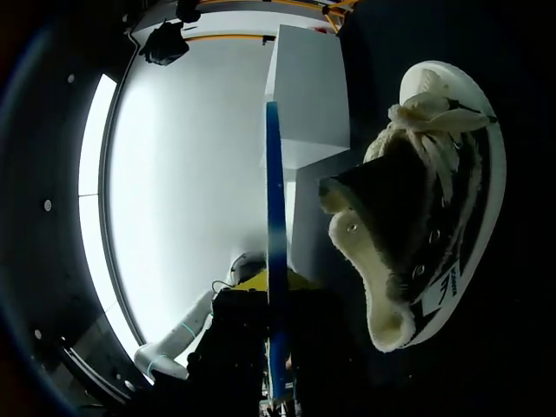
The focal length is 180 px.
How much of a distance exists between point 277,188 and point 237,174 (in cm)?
141.9

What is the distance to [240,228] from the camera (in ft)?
4.930

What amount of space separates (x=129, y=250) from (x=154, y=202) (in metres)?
0.635

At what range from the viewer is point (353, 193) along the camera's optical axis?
75 mm

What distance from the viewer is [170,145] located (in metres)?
1.325

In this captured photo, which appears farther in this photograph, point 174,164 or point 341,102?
point 174,164

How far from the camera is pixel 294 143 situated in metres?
0.301

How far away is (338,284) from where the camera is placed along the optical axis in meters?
0.315

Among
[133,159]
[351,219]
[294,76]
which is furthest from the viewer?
[133,159]

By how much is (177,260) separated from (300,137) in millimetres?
1622

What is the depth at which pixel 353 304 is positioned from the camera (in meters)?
0.255

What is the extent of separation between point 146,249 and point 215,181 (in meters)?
0.973

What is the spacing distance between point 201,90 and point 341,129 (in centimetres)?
157.6

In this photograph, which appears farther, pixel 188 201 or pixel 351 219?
pixel 188 201

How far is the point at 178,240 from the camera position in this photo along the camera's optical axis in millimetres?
1428

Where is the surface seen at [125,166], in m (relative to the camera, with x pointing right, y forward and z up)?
(-1.476, 1.272, 0.384)

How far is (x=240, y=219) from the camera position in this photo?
1493mm

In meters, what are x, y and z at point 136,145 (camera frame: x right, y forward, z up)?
(-1.335, 1.268, 0.571)

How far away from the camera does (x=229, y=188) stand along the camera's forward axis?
1452 mm

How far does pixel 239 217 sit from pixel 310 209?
107.0 cm

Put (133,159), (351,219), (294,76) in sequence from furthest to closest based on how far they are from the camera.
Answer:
1. (133,159)
2. (294,76)
3. (351,219)

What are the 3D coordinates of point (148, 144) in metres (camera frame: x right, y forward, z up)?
(-1.190, 1.287, 0.561)
